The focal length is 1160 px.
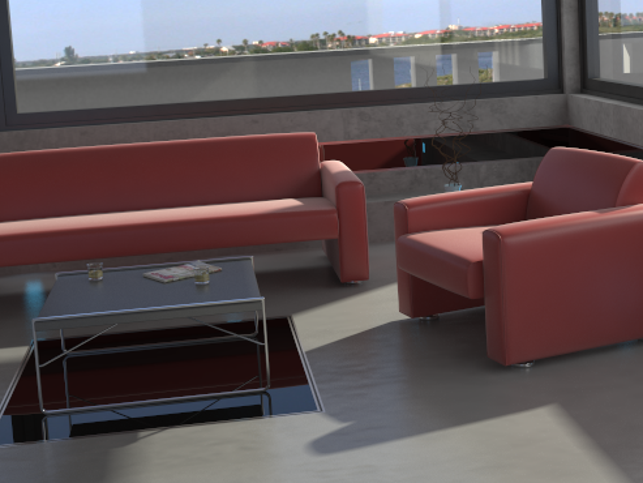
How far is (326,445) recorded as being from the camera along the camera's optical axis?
184 inches

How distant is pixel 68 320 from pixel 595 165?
8.93ft

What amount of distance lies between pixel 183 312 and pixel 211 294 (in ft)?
0.90

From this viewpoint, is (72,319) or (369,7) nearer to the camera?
(72,319)

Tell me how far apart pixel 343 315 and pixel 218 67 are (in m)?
2.79

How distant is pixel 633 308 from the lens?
5.55 meters

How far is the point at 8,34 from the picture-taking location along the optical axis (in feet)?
27.3

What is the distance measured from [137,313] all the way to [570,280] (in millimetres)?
1988

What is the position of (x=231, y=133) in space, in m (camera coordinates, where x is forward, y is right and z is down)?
(8.53, -0.66, -0.79)

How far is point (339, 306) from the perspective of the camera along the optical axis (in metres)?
6.77

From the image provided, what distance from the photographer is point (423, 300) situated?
20.5ft

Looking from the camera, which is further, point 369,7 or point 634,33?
point 369,7

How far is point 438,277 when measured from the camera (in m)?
5.66

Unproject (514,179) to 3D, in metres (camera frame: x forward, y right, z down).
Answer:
(8.85, 1.49, -0.48)

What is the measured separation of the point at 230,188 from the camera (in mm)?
7714

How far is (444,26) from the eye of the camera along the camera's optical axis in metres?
8.70

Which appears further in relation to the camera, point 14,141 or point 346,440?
point 14,141

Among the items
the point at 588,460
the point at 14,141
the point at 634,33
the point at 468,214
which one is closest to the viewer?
the point at 588,460

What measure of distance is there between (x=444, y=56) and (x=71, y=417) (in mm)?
4617

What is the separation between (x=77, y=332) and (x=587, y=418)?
3.07 m

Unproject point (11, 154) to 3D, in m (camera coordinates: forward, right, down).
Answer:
(7.68, -2.03, -0.57)

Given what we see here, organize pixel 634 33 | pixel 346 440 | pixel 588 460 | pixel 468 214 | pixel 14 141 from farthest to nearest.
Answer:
pixel 14 141
pixel 634 33
pixel 468 214
pixel 346 440
pixel 588 460

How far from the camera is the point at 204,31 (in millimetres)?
8520
